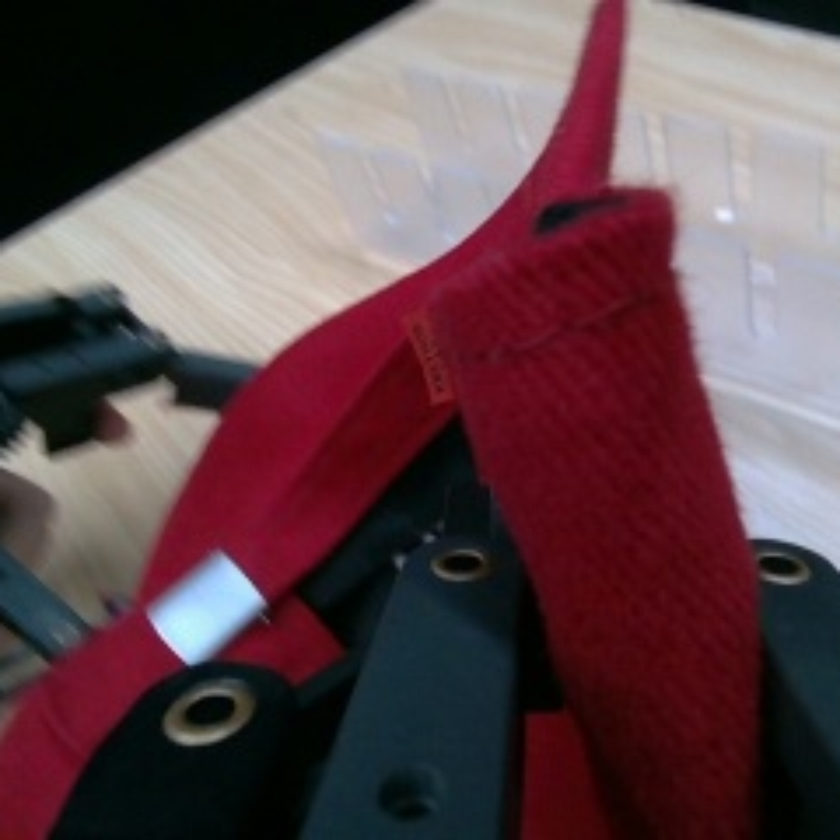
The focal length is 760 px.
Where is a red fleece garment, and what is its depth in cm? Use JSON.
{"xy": [561, 327], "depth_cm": 5.6}
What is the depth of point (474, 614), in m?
0.07
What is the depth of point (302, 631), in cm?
15.1
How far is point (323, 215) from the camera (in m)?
0.43
